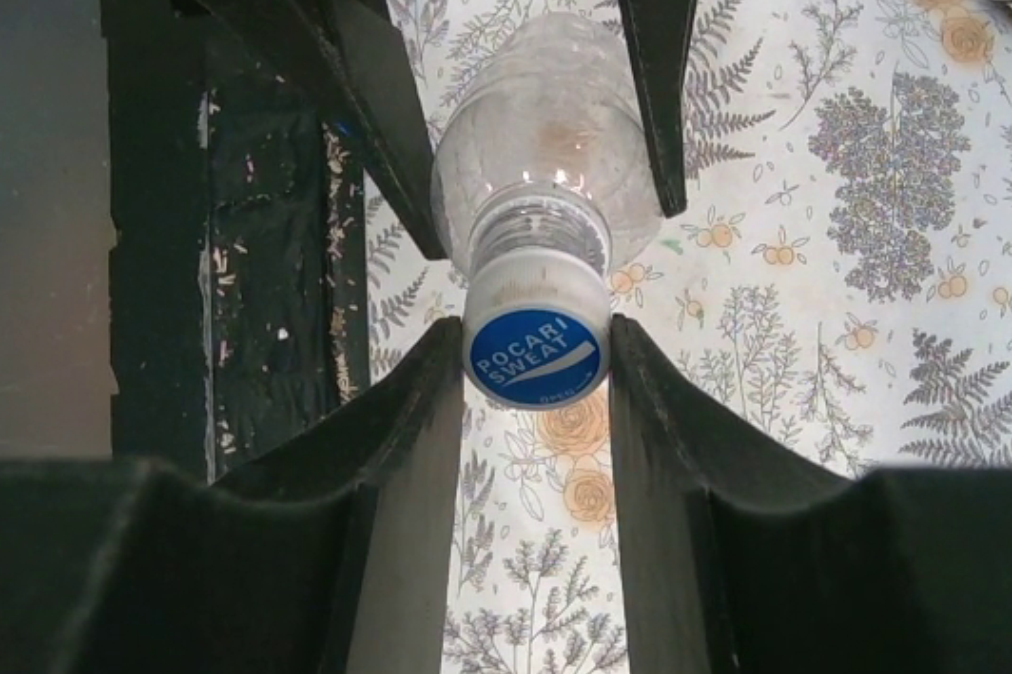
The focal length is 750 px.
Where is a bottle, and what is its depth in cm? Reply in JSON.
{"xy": [543, 191], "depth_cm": 16.0}
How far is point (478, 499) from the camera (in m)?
0.396
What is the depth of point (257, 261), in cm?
41.7
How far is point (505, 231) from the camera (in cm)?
15.1
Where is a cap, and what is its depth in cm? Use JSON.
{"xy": [535, 341], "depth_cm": 13.8}
